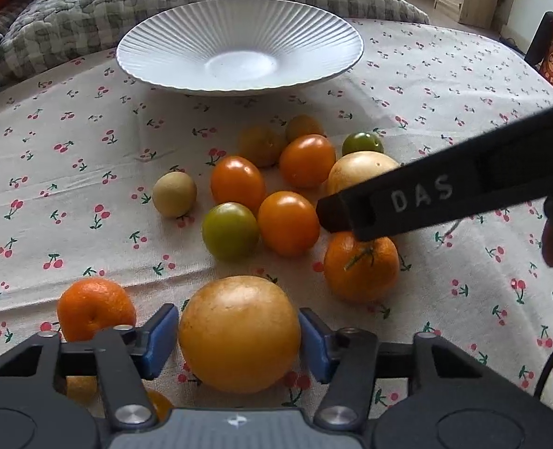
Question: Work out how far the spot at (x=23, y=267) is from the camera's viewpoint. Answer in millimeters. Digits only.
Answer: 171

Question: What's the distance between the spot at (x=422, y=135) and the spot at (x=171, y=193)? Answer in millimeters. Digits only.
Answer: 200

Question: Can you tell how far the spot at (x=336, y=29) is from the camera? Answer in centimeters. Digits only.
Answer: 29.2

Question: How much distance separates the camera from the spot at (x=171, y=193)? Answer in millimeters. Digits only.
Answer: 189

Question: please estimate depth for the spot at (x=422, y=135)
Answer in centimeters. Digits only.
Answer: 26.1

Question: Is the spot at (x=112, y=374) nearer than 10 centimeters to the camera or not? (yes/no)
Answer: yes

